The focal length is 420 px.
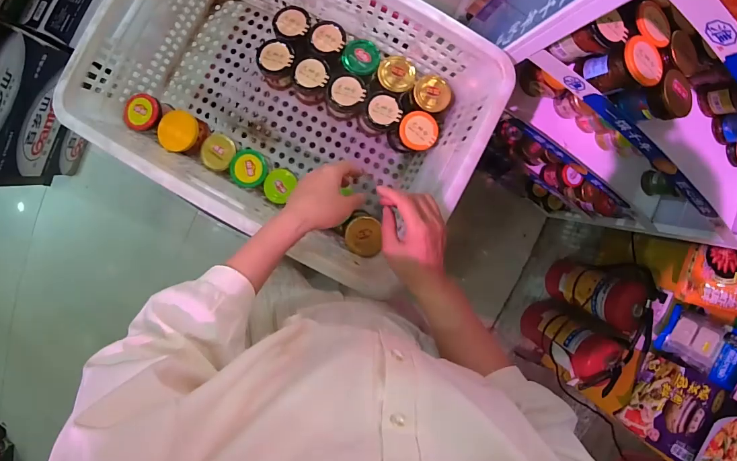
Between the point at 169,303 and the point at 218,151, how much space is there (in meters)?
0.402

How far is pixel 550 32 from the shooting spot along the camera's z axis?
43.3 cm

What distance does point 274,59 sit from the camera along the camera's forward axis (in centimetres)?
61.8

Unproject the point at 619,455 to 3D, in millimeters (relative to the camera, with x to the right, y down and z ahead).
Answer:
(858, 776, 1065)

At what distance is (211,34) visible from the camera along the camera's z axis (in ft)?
2.369

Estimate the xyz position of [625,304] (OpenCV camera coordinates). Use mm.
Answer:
(614, 185, 841)

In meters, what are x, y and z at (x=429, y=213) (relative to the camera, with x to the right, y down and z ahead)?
(0.071, -0.020, 0.474)

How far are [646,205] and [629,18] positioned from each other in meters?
0.639

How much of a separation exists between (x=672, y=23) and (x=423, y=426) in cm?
59.2

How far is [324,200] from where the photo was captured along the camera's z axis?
0.442 m

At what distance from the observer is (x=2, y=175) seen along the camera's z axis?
0.738 m

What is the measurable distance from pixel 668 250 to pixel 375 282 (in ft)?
3.018

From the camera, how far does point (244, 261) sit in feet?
1.275

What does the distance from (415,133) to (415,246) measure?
268 millimetres

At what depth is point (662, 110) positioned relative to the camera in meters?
0.444

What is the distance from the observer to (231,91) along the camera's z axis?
751mm

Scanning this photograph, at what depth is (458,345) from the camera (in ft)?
1.496
